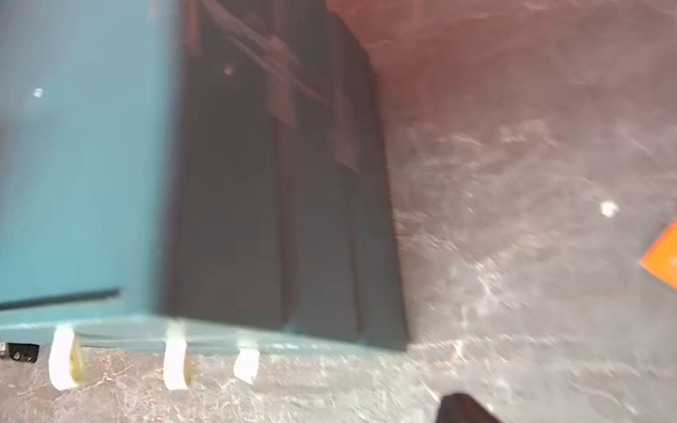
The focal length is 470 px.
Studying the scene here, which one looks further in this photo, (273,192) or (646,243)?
(646,243)

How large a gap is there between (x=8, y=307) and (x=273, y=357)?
0.726 feet

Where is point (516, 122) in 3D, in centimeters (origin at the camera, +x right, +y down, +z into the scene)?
(10.5, -5.4, 33.2)

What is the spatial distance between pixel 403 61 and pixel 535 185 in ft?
0.407

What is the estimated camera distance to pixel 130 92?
16.0cm

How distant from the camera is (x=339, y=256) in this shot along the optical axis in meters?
0.253

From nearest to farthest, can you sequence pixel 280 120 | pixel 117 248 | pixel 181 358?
1. pixel 117 248
2. pixel 181 358
3. pixel 280 120

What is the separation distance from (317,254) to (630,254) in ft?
0.547

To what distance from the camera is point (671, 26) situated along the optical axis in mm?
312

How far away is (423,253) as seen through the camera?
335 mm

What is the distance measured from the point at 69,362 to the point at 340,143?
181 mm

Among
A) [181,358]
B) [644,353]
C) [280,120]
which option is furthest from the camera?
[644,353]

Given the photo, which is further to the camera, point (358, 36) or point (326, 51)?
point (358, 36)

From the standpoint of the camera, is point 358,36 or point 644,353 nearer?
point 644,353

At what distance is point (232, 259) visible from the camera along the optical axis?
16.9cm

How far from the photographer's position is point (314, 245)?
0.230 m

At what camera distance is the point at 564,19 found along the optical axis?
335mm

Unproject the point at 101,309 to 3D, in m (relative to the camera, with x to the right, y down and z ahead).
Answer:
(-0.076, 0.030, 0.140)

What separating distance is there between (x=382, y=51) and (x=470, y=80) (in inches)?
2.83

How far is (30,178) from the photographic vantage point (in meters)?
0.178

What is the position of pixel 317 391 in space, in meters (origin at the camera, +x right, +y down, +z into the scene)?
(-0.018, 0.114, 0.342)

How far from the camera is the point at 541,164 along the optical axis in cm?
32.1

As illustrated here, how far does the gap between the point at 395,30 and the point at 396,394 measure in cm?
24.5
